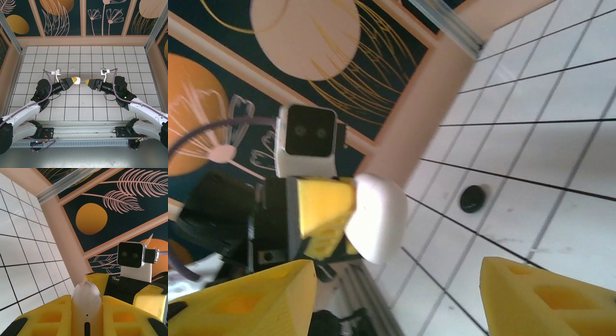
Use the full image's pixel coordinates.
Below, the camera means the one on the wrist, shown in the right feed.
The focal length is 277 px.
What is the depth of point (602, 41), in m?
0.409
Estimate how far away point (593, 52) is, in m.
0.411
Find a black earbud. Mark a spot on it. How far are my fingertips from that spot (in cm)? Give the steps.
Where the fingertips would meet: at (397, 272), depth ≈ 9.3 cm
Black earbud: at (472, 198), depth ≈ 44.7 cm
Forward = object depth - fingertip depth = 44.7 - 9.3 = 35.4 cm
Right of the fingertips ≈ 12.9 cm
Down from the fingertips ≈ 1.0 cm
Straight-line distance = sqrt(forward^2 + right^2 + down^2) = sqrt(35.4^2 + 12.9^2 + 1.0^2) = 37.7 cm
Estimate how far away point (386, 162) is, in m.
0.767
